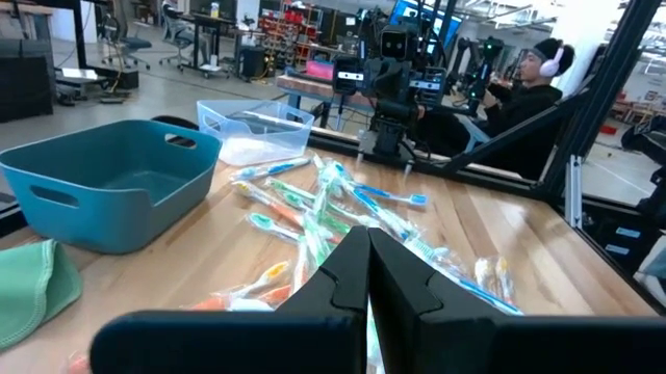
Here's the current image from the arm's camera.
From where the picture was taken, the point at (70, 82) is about 3.523 m away.
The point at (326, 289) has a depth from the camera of 0.066 m.
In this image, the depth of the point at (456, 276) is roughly 0.367 m.
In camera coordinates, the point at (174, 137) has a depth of 0.486 m.
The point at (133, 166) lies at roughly 0.476 m from the camera.
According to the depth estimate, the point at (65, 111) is 3.113 m from the camera.
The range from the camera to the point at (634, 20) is 0.578 m.
